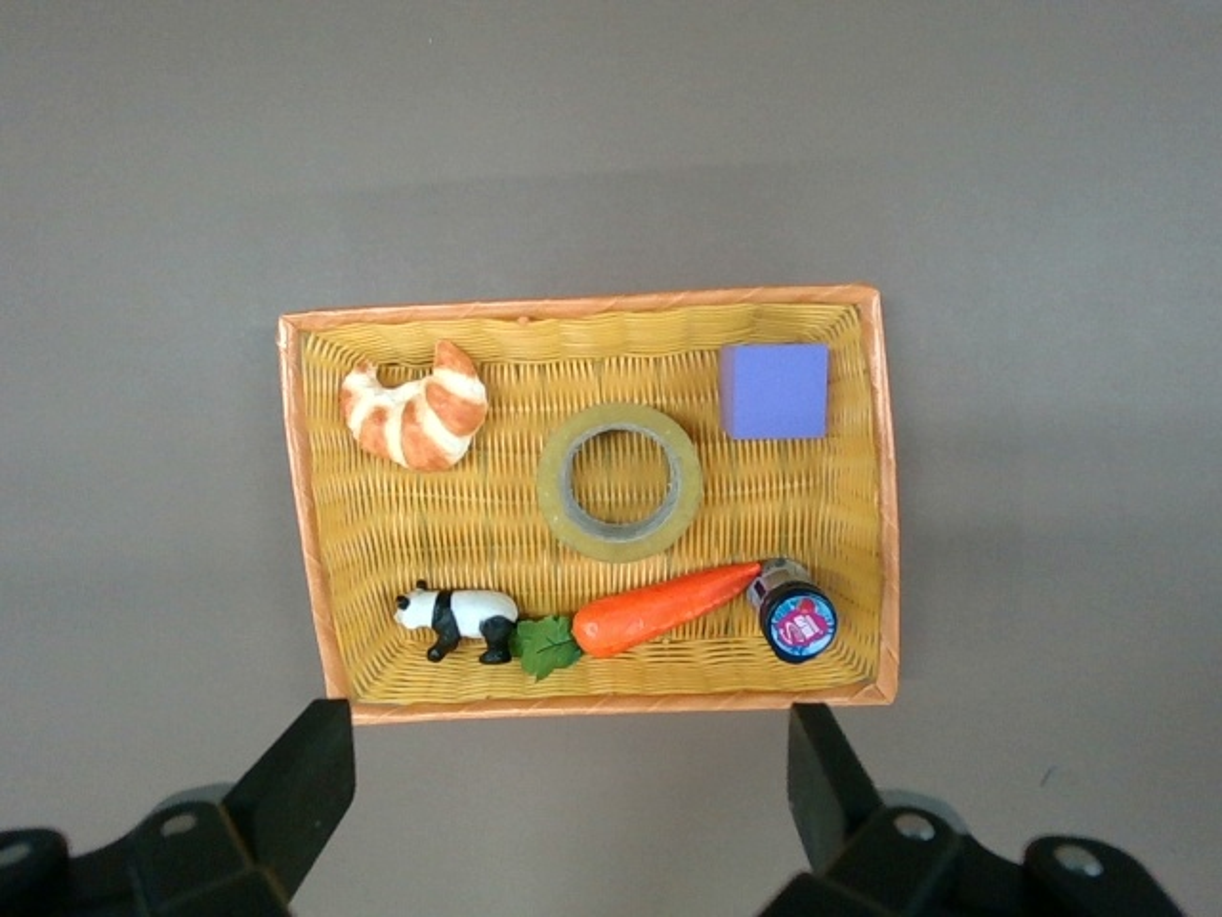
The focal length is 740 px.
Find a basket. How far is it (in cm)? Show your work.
Pixel: (812, 501)
Edge pixels: (299, 519), (894, 491)
Size in the image = sqrt((894 - 299)^2 + (519 - 491)^2) = 596 px
Real size ≈ 39.6 cm
Depth = focal length * real size / size in the image = 740 * 39.6 / 596 = 49.2 cm
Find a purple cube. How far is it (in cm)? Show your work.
Pixel: (774, 383)
Edge pixels: (720, 391), (825, 391)
Size in the image = 825 - 720 = 105 px
Real size ≈ 6.8 cm
Depth = focal length * real size / size in the image = 740 * 6.8 / 105 = 47.9 cm
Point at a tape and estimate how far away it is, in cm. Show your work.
Pixel: (617, 543)
Edge pixels: (537, 483), (701, 483)
Size in the image = 701 - 537 = 164 px
Real size ≈ 11.1 cm
Depth = focal length * real size / size in the image = 740 * 11.1 / 164 = 50.1 cm
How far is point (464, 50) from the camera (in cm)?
52.1
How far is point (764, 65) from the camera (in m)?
0.519
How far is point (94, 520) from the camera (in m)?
0.563
